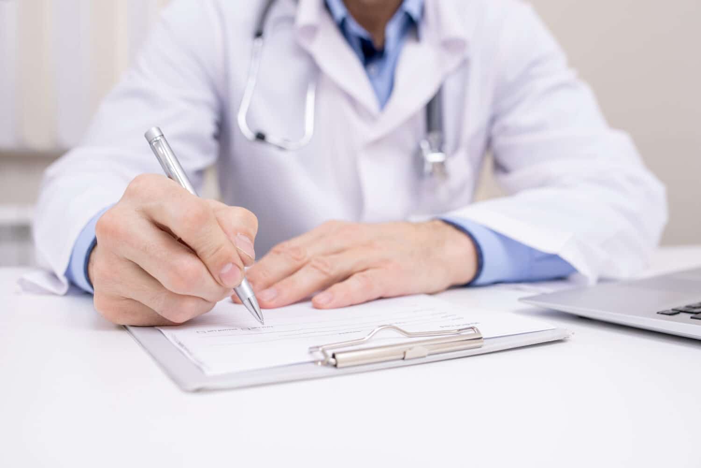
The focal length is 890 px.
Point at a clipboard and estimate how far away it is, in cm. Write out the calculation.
Position in the image: (339, 356)
Edge pixels: (160, 367), (570, 335)
Apparent span = √((570 − 160)² + (367 − 335)²) = 411 px
Real span ≈ 22.2 cm
Depth = focal length × real span ÷ apparent span = 890 × 22.2 ÷ 411 = 48.1 cm
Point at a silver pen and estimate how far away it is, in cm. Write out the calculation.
Position in the image: (186, 185)
Edge pixels: (151, 128), (263, 322)
Apparent span = √((263 − 151)² + (322 − 128)²) = 224 px
Real span ≈ 13.9 cm
Depth = focal length × real span ÷ apparent span = 890 × 13.9 ÷ 224 = 55.2 cm
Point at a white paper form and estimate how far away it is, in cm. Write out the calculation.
Position in the image: (315, 325)
Edge pixels: (172, 342), (551, 325)
Apparent span = √((551 − 172)² + (342 − 325)²) = 379 px
Real span ≈ 23.1 cm
Depth = focal length × real span ÷ apparent span = 890 × 23.1 ÷ 379 = 54.2 cm
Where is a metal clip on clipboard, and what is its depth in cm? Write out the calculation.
Position in the image: (399, 348)
Edge pixels: (309, 351), (482, 336)
Apparent span = √((482 − 309)² + (351 − 336)²) = 174 px
Real span ≈ 9.5 cm
Depth = focal length × real span ÷ apparent span = 890 × 9.5 ÷ 174 = 48.6 cm
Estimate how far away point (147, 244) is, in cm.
51.8
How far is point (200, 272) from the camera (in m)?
0.515
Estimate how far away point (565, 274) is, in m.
0.772
